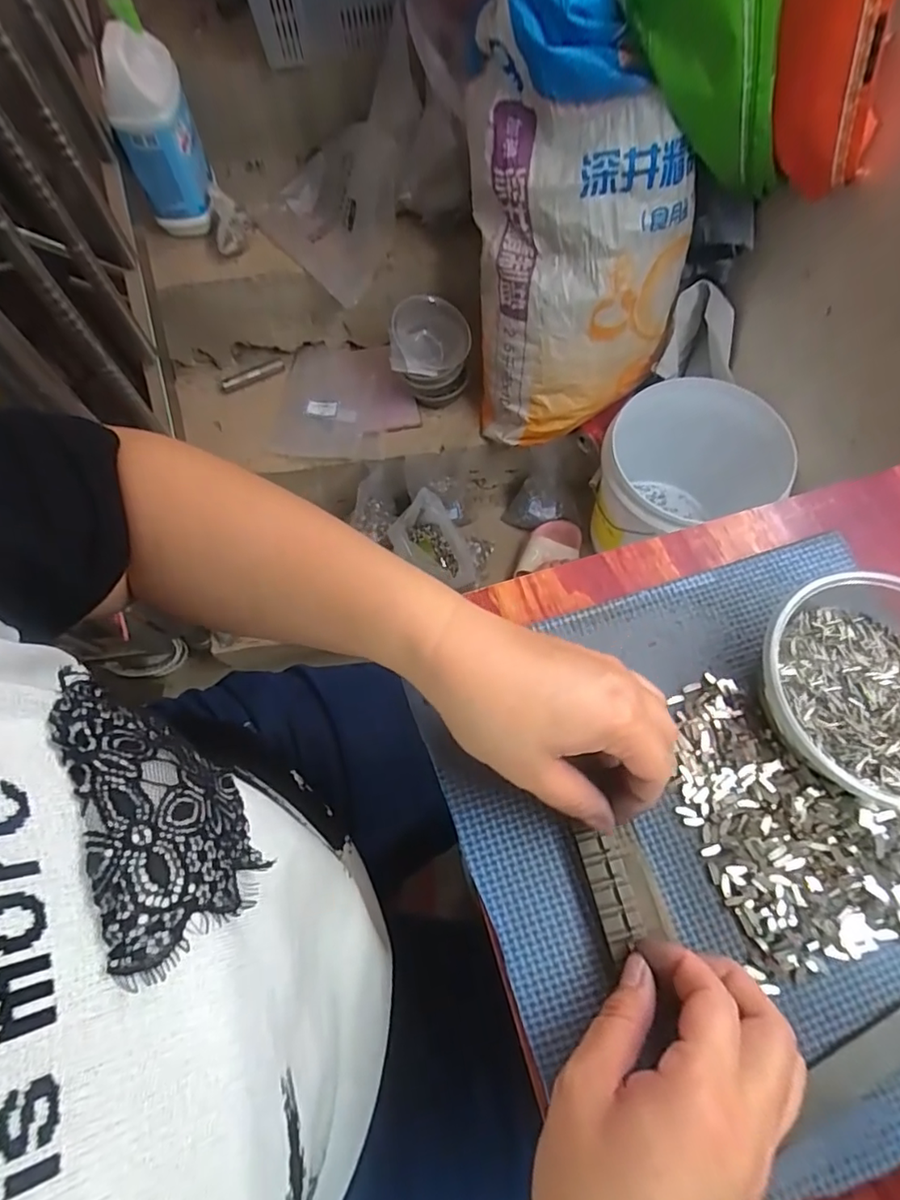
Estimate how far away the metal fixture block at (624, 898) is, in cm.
27.2
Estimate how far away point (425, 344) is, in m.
0.879
